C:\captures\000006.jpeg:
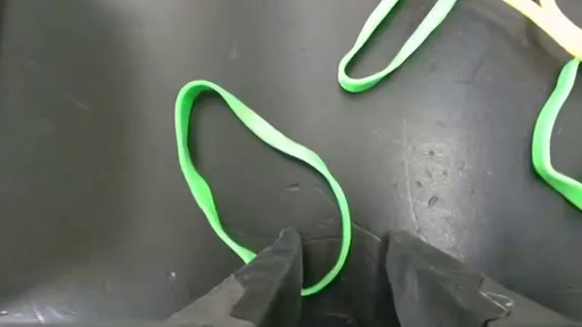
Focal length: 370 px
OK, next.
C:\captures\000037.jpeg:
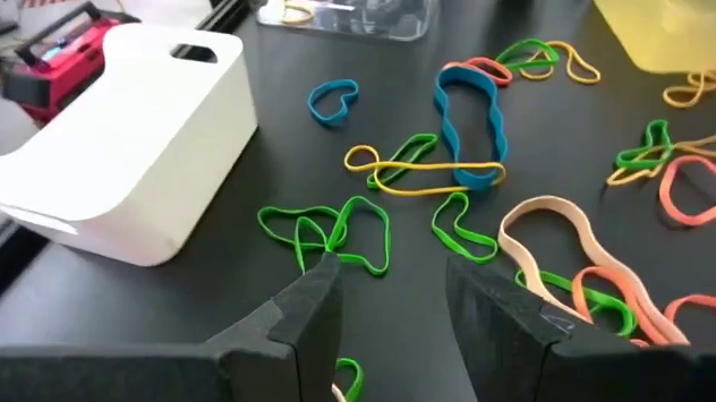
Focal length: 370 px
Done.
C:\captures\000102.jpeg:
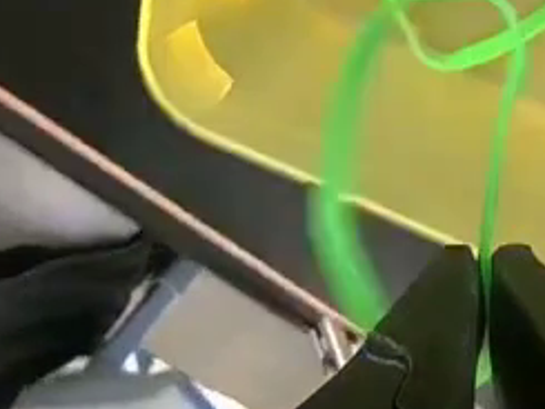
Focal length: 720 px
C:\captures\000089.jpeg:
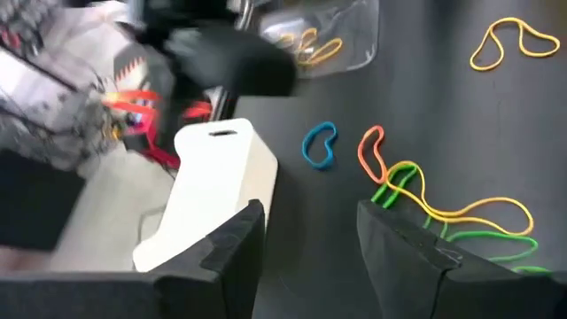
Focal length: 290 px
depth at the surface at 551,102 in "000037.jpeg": 363mm
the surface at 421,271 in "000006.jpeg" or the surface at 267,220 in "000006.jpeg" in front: the surface at 421,271 in "000006.jpeg"
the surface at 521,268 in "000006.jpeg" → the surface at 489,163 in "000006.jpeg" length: 31mm
